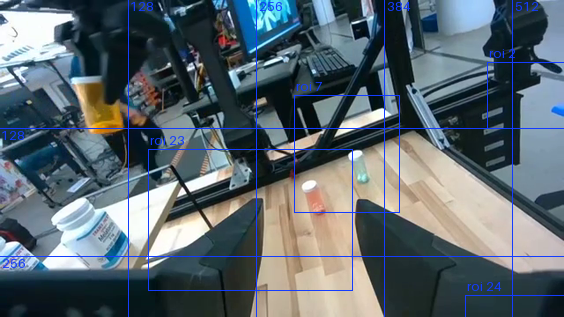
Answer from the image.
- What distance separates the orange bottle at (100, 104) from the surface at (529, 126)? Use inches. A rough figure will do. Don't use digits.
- Eighty-four inches.
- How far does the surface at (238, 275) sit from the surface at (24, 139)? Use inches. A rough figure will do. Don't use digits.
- One hundred seventy-three inches.
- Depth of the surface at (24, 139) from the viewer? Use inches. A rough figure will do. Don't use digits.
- One hundred twenty-nine inches.
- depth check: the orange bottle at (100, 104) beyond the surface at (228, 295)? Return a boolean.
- True
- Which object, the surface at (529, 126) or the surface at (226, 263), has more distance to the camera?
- The surface at (529, 126).
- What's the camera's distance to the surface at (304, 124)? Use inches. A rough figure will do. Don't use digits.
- Forty-three inches.
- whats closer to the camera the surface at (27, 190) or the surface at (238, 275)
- The surface at (238, 275).
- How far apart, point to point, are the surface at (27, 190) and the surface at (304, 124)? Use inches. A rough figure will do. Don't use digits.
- One hundred eighty-eight inches.
